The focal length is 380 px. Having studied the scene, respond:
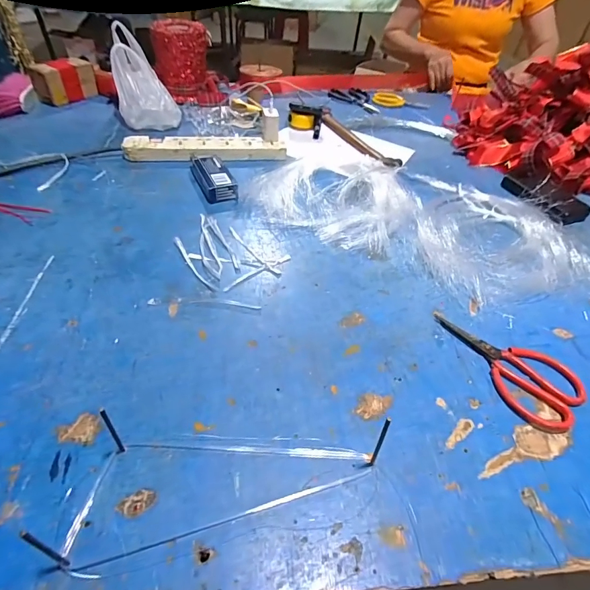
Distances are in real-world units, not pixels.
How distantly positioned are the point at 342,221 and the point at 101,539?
516 millimetres

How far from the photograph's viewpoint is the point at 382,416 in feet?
1.31

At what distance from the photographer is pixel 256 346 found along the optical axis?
0.45 m

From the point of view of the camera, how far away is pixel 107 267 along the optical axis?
1.705 ft

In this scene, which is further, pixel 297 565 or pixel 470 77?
pixel 470 77

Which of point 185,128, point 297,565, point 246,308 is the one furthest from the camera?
point 185,128

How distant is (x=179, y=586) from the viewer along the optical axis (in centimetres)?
28.9

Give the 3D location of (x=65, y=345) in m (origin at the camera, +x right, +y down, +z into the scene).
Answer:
(-0.259, 0.057, 0.428)

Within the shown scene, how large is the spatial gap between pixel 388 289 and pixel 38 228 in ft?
1.71

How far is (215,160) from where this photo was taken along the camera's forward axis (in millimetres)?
703

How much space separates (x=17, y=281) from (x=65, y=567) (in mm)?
354

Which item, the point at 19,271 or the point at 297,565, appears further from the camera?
the point at 19,271

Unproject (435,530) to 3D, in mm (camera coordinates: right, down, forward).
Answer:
(120, 203, 326)

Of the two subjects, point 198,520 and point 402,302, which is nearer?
point 198,520

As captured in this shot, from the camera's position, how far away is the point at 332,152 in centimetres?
83.2

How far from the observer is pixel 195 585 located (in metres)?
0.29

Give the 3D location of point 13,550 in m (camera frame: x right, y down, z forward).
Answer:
(-0.217, 0.197, 0.293)

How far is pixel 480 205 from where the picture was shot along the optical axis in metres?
0.70

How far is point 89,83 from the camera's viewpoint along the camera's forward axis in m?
0.93

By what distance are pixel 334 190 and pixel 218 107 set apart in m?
0.42

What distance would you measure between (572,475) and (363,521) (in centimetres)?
21.7

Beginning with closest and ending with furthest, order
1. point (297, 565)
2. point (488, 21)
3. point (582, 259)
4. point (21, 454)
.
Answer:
point (297, 565) < point (21, 454) < point (582, 259) < point (488, 21)

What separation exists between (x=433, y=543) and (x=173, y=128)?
87.6cm
